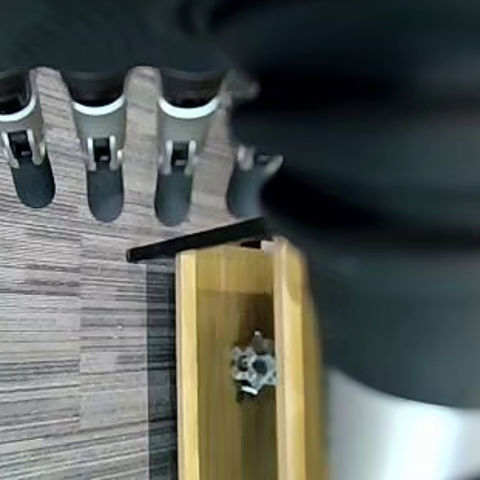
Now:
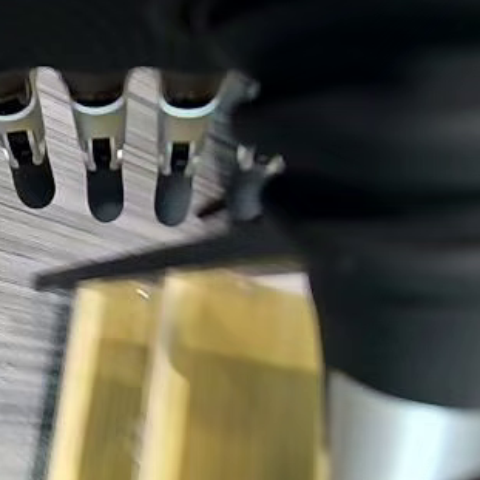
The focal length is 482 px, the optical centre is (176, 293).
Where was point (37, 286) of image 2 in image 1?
[131, 259]
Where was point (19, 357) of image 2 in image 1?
[126, 318]
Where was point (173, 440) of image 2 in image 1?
[296, 349]
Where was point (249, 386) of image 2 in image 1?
hidden
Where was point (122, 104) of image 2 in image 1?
on the gripper
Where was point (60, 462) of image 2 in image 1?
[184, 390]
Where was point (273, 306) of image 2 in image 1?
hidden
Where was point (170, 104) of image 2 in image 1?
on the gripper
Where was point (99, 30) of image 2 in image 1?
on the gripper
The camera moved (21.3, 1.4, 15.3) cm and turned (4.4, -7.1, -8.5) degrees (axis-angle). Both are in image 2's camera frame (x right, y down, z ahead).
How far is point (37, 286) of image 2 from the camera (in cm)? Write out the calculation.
Same point in image 1: (131, 259)
Lens distortion: small
Without the rotation = (131, 259) rotated by (-4.4, 7.1, 8.5) degrees = (193, 294)
Shift in x = 193 − 37 = 156 px
Pixels from centre = 193 − 176 = 17 px
Depth = (focal length × move right − pixels from centre × move ahead) / shift = (482 × 21.3 − 17 × 15.3) / 156 = (10266.6 − 260.1) / 156 = 10006.5 / 156 = 64.1 cm
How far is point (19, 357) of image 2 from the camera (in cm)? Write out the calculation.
Same point in image 1: (126, 318)
Lens distortion: small
Without the rotation = (126, 318) rotated by (-4.4, 7.1, 8.5) degrees = (180, 352)
Shift in x = 180 − 19 = 161 px
Pixels from centre = 180 − 176 = 4 px
Depth = (focal length × move right − pixels from centre × move ahead) / shift = (482 × 21.3 − 4 × 15.3) / 161 = (10266.6 − 61.2) / 161 = 10205.4 / 161 = 63.4 cm
